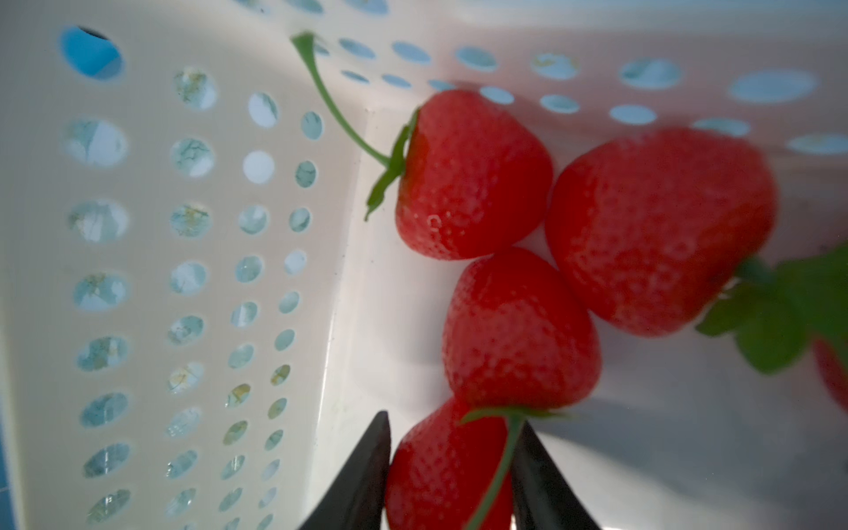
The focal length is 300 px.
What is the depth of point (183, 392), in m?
0.087
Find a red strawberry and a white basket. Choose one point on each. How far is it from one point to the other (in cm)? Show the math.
Red strawberry: at (445, 459), depth ≈ 7.2 cm
White basket: at (696, 444), depth ≈ 7.8 cm
Gap across the image ≈ 6.6 cm
Depth gap = 7.8 - 7.2 = 0.6 cm
Straight-line distance = √(gap across the image² + depth gap²) = √(6.6² + 0.6²) = 6.6 cm
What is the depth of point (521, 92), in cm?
6.8
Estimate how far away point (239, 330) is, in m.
0.095
